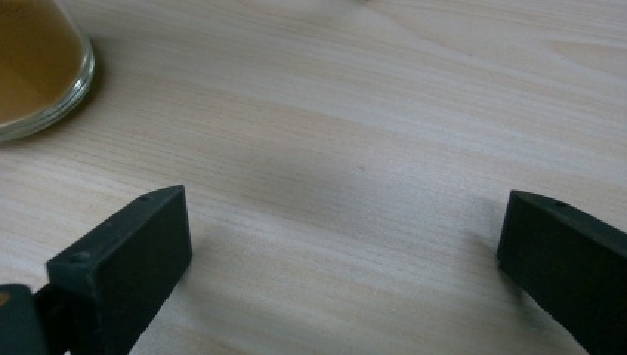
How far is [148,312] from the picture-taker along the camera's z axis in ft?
0.24

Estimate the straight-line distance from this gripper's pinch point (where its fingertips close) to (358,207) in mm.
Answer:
22

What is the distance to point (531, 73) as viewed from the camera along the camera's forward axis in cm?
16.6

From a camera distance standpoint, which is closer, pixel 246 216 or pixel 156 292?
pixel 156 292

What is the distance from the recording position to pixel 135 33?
179mm

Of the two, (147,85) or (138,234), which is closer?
(138,234)

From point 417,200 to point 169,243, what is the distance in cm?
9.5

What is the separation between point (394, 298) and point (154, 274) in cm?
8.0

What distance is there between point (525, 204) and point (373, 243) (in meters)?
0.06

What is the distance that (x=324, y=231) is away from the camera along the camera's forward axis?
12.6 cm

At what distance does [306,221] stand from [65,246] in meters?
0.10

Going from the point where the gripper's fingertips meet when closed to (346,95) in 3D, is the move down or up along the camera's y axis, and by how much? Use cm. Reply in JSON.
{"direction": "up", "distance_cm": 4.7}

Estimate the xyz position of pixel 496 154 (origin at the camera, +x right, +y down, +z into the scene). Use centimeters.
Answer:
(8.2, -1.0, 14.3)

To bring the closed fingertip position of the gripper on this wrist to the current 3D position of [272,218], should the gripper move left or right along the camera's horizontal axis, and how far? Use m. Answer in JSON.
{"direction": "left", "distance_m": 0.025}

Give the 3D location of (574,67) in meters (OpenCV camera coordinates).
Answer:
(0.138, -0.058, 0.168)

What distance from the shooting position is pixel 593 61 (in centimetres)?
17.0

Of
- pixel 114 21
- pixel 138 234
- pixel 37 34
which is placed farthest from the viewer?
pixel 114 21

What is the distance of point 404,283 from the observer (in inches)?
4.62

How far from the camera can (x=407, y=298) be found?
4.53 inches

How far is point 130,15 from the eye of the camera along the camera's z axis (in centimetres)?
18.6

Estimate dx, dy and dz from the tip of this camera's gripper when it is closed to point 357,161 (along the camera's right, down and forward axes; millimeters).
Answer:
(10, -13, 29)

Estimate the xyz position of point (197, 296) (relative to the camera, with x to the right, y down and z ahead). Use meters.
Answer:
(-0.042, 0.043, 0.115)

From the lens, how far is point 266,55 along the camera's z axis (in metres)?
0.17

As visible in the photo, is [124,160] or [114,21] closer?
[124,160]

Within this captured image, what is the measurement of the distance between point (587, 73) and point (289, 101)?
156mm

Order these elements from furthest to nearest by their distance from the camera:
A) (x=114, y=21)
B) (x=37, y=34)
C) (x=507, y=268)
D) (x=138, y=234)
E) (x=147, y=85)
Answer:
(x=114, y=21) → (x=147, y=85) → (x=37, y=34) → (x=507, y=268) → (x=138, y=234)

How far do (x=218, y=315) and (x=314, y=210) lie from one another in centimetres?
5.2
